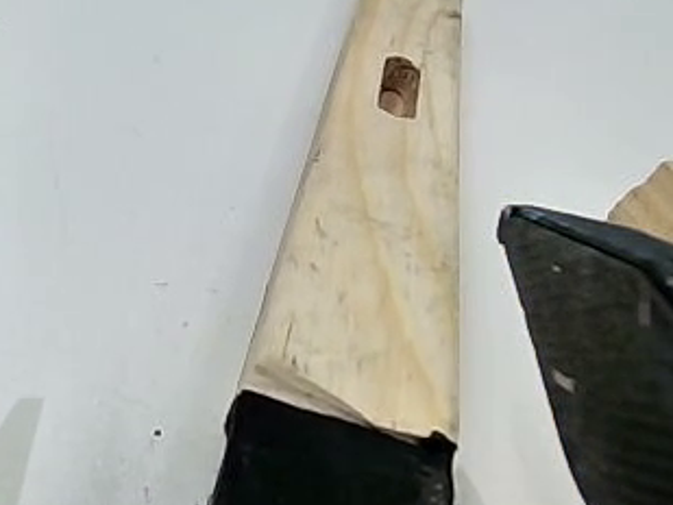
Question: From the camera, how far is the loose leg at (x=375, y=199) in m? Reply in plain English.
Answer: The loose leg at (x=375, y=199) sits about 0.150 metres away.

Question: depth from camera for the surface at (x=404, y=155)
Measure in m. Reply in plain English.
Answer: Approximately 0.163 metres.

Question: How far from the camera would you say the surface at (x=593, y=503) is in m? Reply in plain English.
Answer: About 0.083 metres from the camera.

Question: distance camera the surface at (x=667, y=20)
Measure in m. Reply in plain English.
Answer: The camera is 0.351 metres from the surface at (x=667, y=20).

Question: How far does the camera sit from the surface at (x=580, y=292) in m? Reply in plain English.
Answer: Roughly 0.084 metres.

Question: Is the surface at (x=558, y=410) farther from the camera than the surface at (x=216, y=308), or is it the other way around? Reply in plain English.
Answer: The surface at (x=216, y=308) lies farther out.

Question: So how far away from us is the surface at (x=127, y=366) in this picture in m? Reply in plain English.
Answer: Somewhere near 0.130 metres.

